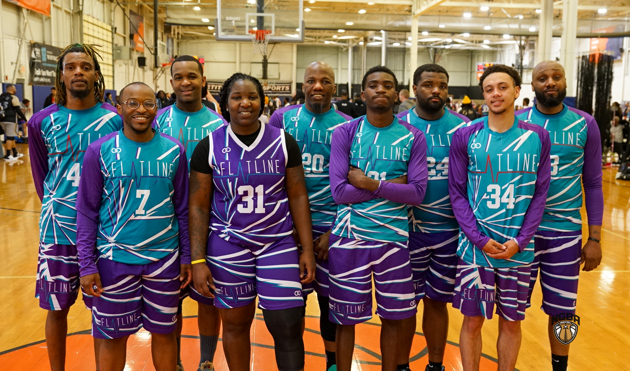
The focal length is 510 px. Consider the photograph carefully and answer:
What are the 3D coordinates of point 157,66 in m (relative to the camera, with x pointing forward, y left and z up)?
(22.06, 6.85, 5.19)

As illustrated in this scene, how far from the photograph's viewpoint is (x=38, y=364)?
10.3 feet

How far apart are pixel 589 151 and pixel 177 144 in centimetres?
218

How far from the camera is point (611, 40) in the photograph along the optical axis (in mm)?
21766

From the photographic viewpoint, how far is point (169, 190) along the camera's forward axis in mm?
2367

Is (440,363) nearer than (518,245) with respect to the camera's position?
No

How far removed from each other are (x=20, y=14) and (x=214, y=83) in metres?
14.1

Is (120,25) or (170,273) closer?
(170,273)

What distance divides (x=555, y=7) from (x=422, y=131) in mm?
16854

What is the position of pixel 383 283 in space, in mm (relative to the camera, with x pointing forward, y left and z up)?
(2512, -337, -487)

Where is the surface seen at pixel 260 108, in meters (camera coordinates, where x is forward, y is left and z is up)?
(2.46, 0.26, 0.37)

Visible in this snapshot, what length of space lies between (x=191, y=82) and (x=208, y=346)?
4.98 ft

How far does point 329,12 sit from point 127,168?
1933 cm

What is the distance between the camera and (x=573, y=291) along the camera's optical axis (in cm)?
274

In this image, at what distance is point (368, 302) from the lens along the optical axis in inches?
100

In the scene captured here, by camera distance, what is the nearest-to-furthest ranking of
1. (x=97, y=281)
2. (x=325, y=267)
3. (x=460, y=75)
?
1. (x=97, y=281)
2. (x=325, y=267)
3. (x=460, y=75)

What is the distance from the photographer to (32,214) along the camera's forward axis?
7270 millimetres

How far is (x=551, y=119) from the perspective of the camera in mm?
2773

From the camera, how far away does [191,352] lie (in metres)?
3.35

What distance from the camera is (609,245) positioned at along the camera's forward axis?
622 cm

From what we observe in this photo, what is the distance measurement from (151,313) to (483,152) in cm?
178

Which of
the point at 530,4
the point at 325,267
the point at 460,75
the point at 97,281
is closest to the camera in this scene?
the point at 97,281

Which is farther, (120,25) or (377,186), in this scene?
(120,25)
